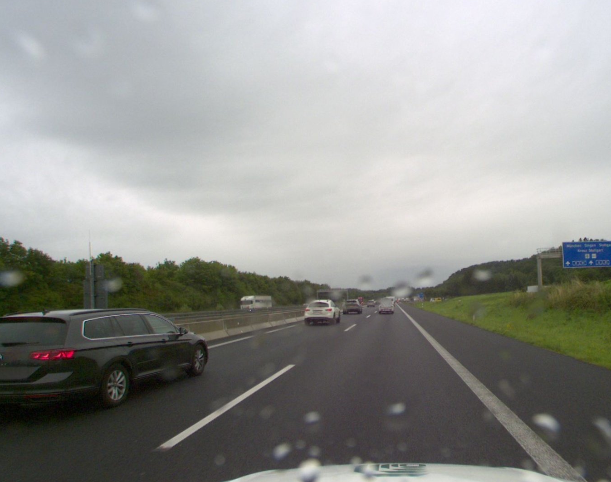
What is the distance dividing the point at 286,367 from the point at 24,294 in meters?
74.0

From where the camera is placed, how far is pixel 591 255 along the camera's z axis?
61.4 meters

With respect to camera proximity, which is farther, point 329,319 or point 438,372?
point 329,319

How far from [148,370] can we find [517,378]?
661 cm

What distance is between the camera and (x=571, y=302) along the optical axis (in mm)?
21212

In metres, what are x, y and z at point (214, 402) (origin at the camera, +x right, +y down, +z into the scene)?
(-1.35, 2.48, 6.95)

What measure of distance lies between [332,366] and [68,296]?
262ft

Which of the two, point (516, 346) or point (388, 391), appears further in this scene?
point (516, 346)

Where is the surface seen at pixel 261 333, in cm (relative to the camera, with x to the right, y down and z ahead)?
(-197, 450, 2190)

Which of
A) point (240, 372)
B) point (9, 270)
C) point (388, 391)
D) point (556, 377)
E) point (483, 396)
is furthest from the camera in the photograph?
point (9, 270)

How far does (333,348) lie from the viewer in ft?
46.1

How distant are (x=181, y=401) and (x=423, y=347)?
8.55 meters

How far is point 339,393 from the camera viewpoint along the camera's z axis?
6997 millimetres

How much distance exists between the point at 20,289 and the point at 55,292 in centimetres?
482

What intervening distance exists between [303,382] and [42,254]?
255ft

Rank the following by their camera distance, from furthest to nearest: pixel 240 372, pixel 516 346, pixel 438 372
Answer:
pixel 516 346 → pixel 240 372 → pixel 438 372

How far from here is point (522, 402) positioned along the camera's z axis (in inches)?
222

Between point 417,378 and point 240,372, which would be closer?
point 417,378

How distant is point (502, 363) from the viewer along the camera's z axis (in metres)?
9.38

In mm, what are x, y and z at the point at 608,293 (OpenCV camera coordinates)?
(13838, 2252, 17790)

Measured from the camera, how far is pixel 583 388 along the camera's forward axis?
6.40 meters

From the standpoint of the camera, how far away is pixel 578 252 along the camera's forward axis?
6181cm

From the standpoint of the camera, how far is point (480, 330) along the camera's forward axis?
64.9ft
